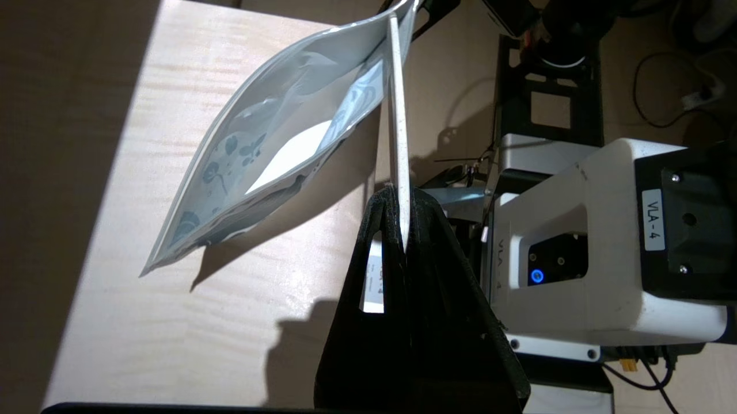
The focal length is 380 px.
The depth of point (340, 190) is 32 centimetres.
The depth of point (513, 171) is 50 centimetres.
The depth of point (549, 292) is 34 centimetres.
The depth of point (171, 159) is 31 centimetres.
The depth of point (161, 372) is 27 centimetres.
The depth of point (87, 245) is 28 centimetres.
